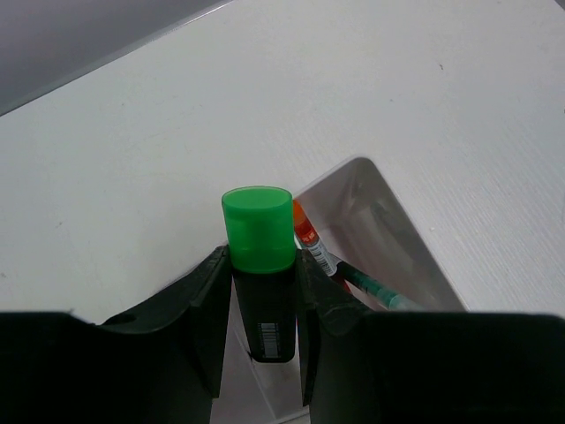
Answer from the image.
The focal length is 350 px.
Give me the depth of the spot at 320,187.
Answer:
It's 0.176m away.
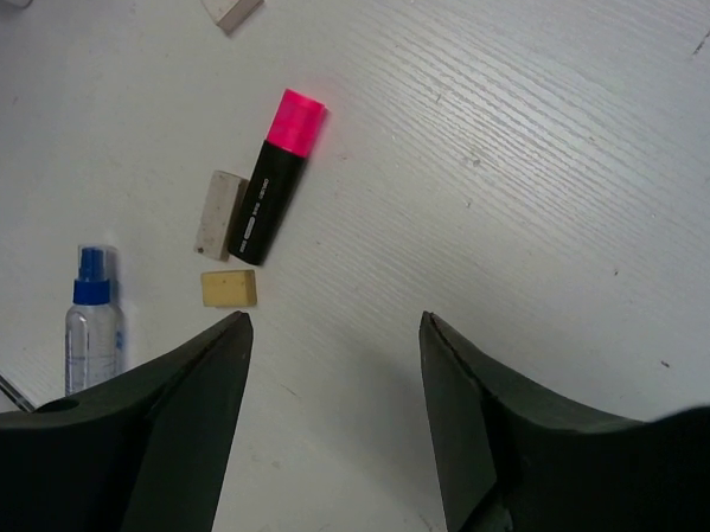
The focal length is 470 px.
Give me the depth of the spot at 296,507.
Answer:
It's 0.301m away.
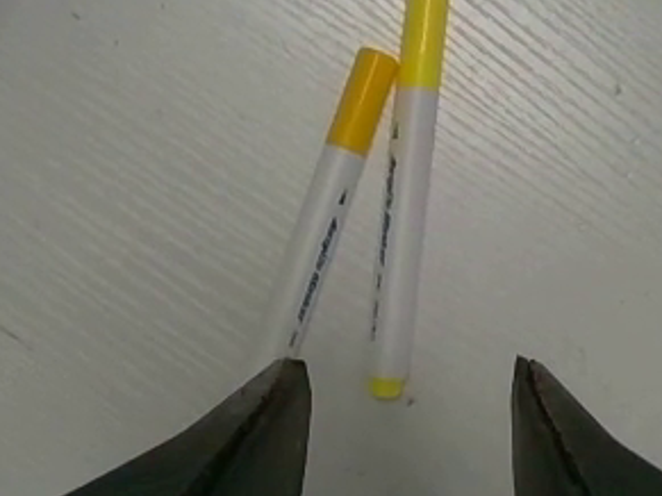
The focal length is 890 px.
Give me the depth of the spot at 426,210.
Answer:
It's 0.270m away.
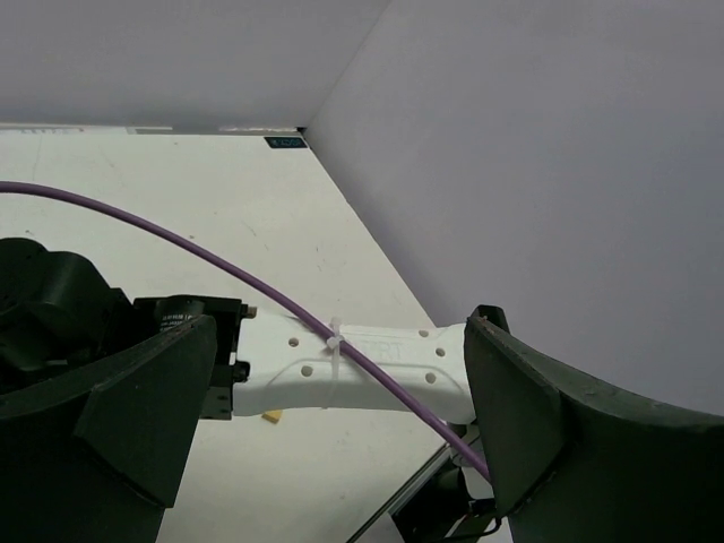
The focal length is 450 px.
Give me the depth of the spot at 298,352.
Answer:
It's 0.294m away.
